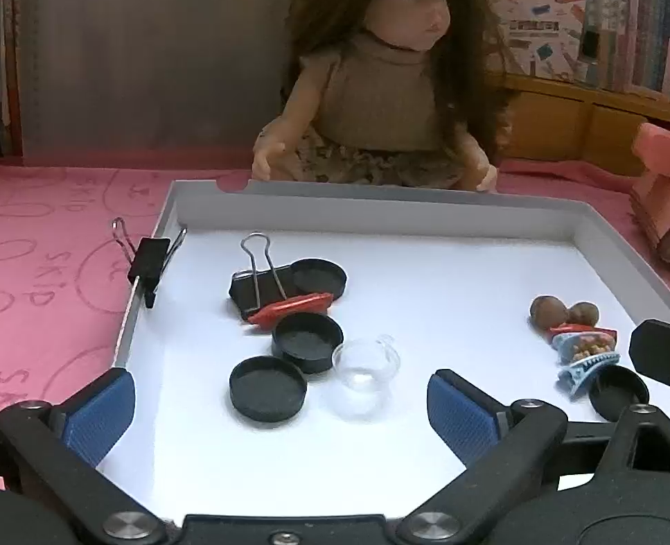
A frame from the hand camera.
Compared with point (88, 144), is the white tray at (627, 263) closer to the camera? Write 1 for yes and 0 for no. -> 1
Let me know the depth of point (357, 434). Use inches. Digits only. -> 8.3
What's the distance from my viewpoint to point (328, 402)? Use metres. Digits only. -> 0.224
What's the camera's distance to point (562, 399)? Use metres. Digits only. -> 0.240
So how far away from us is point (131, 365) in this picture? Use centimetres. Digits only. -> 19.6
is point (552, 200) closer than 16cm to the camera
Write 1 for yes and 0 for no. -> 0
